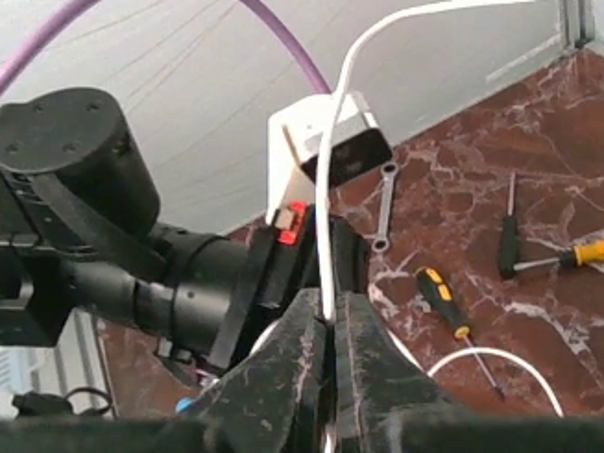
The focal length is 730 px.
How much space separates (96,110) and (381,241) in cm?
50.4

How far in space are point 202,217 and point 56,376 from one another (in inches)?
10.04

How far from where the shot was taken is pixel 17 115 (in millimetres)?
327

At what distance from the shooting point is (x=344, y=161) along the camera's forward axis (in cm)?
35.8

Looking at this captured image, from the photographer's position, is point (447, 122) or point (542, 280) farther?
point (447, 122)

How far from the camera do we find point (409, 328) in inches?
27.81

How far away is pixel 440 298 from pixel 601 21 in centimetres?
47.4

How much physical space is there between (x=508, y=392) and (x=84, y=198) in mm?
446

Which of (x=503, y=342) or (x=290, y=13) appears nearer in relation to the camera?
(x=503, y=342)

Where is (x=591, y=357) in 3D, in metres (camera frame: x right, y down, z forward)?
(0.254, 0.115, 0.623)

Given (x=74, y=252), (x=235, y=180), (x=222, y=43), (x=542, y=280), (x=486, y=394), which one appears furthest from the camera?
(x=235, y=180)

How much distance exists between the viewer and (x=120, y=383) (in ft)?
2.556

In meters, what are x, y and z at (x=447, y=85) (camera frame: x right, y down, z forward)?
(0.193, -0.185, 0.944)

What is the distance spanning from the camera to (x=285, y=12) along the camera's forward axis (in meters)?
0.799

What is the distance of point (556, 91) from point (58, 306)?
689 millimetres

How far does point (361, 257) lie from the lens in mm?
355

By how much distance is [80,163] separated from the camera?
0.300 metres

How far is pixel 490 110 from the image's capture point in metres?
0.883

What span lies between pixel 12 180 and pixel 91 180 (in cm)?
3.5

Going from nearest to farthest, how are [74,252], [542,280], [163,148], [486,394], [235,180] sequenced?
[74,252] < [486,394] < [542,280] < [163,148] < [235,180]

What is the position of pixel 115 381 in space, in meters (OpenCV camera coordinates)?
(-0.197, 0.164, 0.782)

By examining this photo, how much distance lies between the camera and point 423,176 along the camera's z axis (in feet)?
2.762

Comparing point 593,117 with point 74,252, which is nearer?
point 74,252
